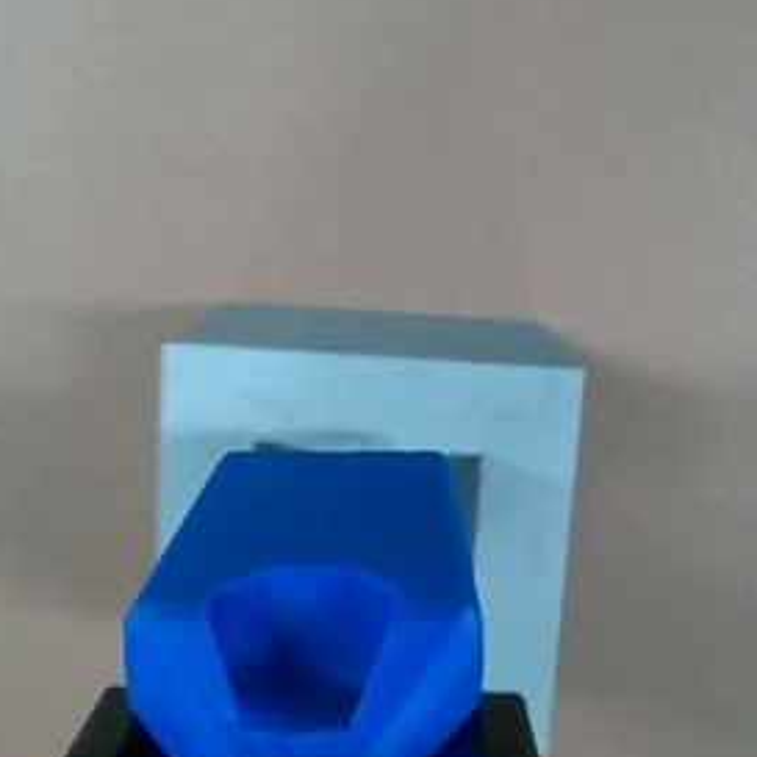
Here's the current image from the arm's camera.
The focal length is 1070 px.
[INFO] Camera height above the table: 303 millimeters
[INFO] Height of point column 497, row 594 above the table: 76 millimeters
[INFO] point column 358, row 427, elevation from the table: 78 millimeters
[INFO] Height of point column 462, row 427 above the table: 77 millimeters
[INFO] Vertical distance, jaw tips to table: 159 millimeters
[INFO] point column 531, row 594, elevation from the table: 76 millimeters
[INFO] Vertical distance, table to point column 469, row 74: 0 millimeters
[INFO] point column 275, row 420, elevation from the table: 79 millimeters
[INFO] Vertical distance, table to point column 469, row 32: 0 millimeters
